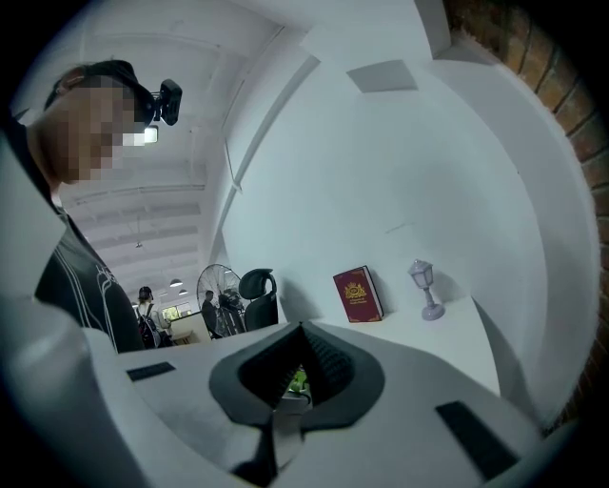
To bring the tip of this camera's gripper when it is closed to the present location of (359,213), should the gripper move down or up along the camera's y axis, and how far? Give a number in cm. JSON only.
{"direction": "up", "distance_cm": 17.8}

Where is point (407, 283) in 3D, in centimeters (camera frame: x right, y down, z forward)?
(36.5, 13.6, 44.0)

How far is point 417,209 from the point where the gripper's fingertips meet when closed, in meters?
0.498

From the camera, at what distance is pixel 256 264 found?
1.265m

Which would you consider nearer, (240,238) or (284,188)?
(284,188)

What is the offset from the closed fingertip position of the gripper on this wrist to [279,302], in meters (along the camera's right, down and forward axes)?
(-0.195, 0.396, 0.970)

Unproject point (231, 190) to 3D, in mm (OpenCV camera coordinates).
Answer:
(-779, -588, 1381)

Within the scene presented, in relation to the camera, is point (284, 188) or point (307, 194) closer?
point (307, 194)

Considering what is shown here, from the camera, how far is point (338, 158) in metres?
0.564

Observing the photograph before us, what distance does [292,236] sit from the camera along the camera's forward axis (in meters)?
0.848

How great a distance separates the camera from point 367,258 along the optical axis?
1.784 feet

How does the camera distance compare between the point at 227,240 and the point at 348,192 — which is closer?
the point at 348,192

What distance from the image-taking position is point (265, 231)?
1.067 metres

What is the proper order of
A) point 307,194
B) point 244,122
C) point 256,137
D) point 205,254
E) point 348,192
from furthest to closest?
point 205,254
point 244,122
point 256,137
point 307,194
point 348,192

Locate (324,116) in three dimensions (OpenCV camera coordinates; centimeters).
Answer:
(9.4, -63.3, 56.7)

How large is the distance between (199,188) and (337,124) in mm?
3035

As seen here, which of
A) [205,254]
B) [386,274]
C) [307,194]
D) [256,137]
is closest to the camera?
[386,274]

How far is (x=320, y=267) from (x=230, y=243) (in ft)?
4.814

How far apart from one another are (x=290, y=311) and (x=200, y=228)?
3.686 metres

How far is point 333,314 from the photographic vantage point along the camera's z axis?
0.702 m

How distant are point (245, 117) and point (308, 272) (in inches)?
57.68

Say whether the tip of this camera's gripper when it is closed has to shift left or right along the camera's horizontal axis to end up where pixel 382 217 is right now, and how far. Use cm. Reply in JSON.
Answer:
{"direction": "right", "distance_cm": 28.7}

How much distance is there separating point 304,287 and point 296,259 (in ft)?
0.562

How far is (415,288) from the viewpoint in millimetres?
419

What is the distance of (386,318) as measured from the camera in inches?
18.19

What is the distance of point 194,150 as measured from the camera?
5.602ft

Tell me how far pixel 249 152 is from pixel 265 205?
524mm
